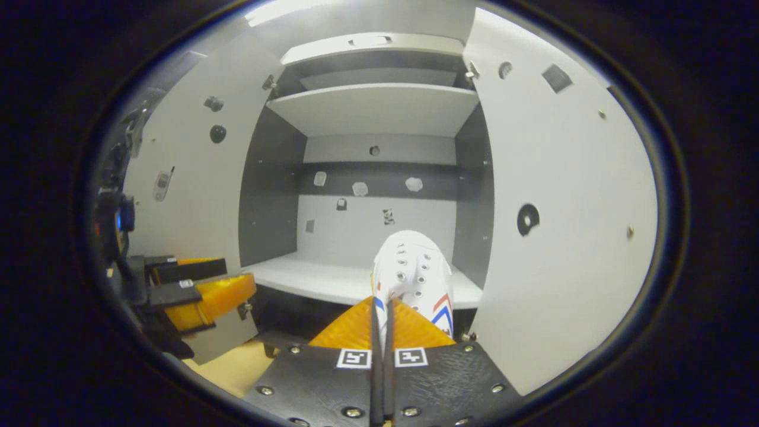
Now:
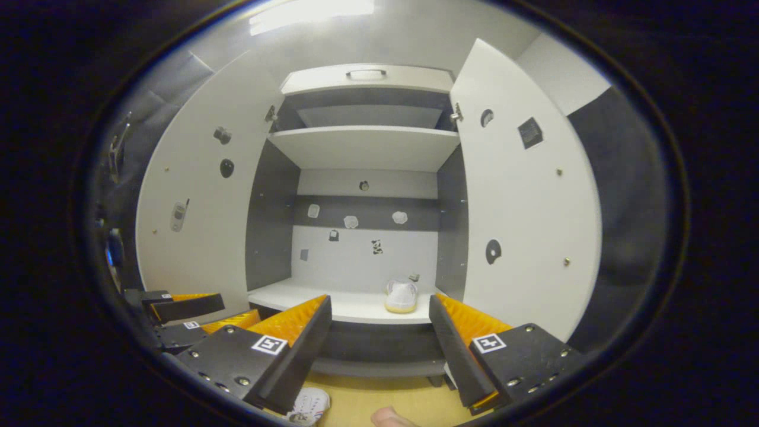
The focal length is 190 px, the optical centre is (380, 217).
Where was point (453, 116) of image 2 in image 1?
[468, 75]
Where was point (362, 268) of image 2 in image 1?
[372, 241]
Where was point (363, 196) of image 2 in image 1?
[373, 161]
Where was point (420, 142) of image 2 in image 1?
[434, 101]
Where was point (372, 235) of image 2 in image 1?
[383, 204]
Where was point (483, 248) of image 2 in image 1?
[514, 215]
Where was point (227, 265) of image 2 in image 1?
[218, 237]
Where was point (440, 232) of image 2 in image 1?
[459, 201]
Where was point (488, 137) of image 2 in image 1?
[510, 86]
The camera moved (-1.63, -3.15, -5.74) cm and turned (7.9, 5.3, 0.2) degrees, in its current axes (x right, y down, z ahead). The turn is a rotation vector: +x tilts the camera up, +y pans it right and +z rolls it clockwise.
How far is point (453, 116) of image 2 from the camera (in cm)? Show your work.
Match in image 1: (468, 75)
Lens distortion: too large to triangulate
Depth ≈ 38.2 cm
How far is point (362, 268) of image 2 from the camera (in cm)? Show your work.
Match in image 1: (372, 241)
Lens distortion: too large to triangulate
Depth ≈ 61.0 cm
